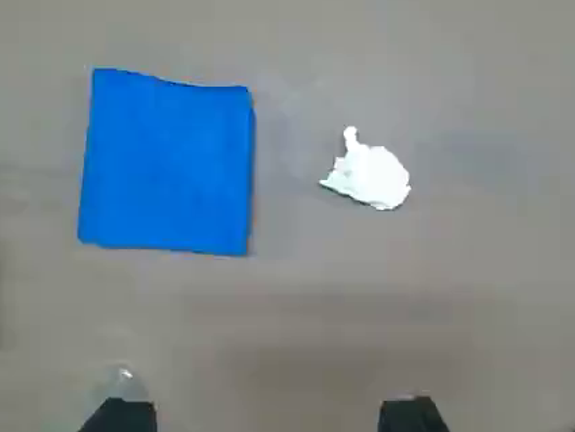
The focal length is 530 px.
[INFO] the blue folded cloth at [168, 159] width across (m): 0.182
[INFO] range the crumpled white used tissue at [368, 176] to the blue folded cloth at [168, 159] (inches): 8.6
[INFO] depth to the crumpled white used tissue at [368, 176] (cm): 57.2
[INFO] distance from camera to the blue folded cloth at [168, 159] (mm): 563
